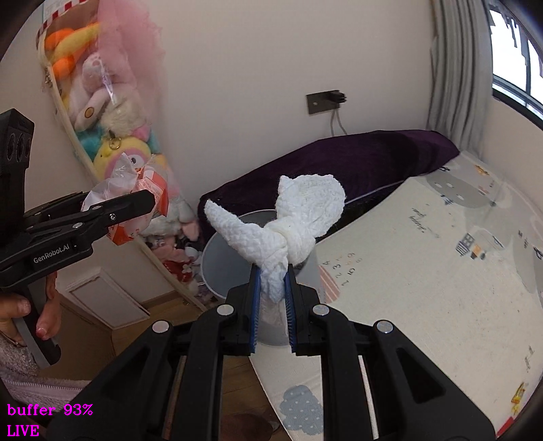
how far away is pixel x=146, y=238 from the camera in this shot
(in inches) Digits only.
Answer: 22.1
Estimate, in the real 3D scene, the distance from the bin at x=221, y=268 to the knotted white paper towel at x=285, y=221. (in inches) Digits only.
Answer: 14.4
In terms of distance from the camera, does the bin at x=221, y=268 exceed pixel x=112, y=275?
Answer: no
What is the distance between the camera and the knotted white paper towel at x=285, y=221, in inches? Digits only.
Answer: 5.2
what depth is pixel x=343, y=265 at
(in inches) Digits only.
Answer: 24.7
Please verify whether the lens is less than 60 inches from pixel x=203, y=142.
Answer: yes
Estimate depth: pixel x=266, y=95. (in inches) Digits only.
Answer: 27.2
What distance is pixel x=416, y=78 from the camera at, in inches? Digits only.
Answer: 33.0
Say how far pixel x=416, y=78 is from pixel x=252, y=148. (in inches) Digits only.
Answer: 44.9
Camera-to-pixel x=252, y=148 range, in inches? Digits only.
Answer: 31.8
